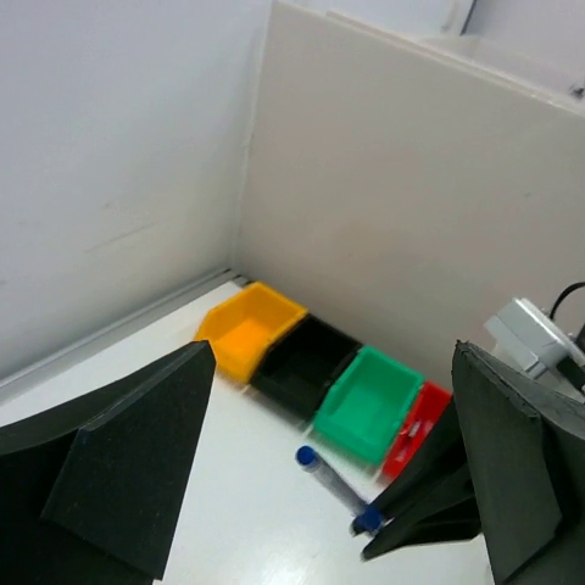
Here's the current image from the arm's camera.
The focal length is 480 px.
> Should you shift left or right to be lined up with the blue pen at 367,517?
right
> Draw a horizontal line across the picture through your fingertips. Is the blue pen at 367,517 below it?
yes
